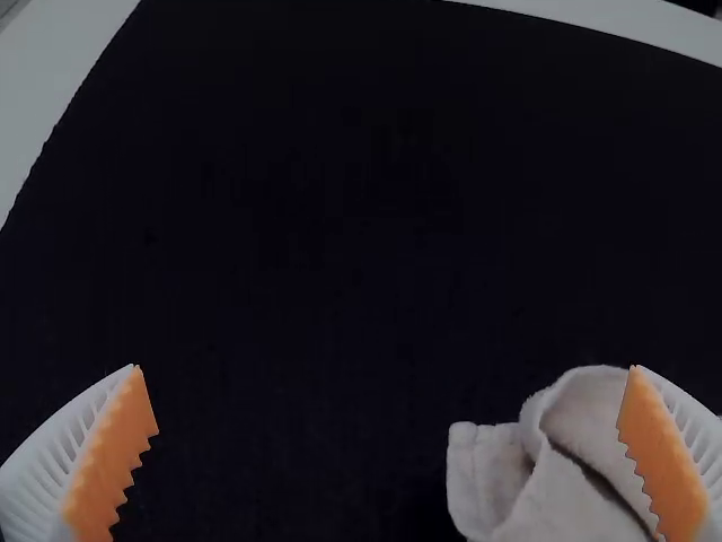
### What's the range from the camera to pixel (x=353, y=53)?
about 0.554 meters

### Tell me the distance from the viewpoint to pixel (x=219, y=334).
about 0.339 meters

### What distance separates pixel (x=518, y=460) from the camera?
about 0.279 meters

